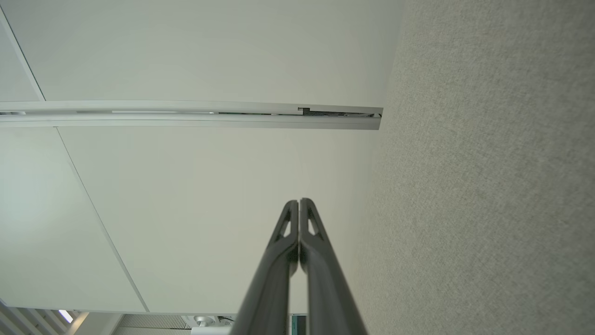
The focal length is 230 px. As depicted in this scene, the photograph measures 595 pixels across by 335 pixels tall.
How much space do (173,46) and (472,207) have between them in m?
0.705

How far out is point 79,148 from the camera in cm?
69.0

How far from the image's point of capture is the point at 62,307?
1.051 m

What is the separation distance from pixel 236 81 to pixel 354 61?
1.064 feet

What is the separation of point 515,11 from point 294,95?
548 mm

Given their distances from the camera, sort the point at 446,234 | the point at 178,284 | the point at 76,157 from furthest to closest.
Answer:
1. the point at 178,284
2. the point at 76,157
3. the point at 446,234

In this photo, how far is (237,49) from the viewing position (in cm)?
59.7

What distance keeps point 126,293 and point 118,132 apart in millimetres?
795

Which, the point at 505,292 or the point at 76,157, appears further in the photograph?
the point at 76,157

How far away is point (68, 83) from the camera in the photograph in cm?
62.9

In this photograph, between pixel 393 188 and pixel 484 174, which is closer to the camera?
pixel 484 174

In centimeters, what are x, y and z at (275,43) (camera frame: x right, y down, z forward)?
(-5.3, -31.4, 59.2)

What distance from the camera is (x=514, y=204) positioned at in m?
0.136

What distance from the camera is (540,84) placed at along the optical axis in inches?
4.75

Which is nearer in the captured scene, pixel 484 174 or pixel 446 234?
pixel 484 174

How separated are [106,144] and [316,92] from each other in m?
0.649

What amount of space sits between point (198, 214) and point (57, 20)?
25.83 inches

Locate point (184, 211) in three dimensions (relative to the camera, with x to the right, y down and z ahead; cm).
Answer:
(-39.1, 15.9, 81.1)

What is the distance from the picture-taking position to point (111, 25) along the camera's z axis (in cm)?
55.5

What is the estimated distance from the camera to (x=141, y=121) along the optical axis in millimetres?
649

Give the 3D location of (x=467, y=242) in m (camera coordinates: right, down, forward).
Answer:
(0.132, 0.059, 0.174)

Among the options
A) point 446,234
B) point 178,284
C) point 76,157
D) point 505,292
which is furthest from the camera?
point 178,284

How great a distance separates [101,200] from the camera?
780mm
